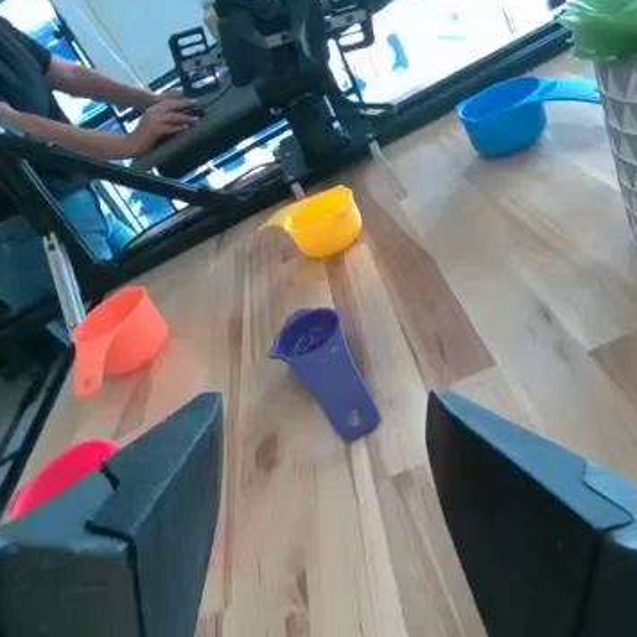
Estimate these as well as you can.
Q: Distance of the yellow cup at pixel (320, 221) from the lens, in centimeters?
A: Around 58.3 cm
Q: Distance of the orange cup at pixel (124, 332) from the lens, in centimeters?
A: Around 55.7 cm
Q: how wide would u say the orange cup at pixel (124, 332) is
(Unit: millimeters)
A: Around 93 mm
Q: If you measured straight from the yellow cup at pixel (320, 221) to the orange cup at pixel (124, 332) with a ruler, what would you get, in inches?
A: Around 8.7 in
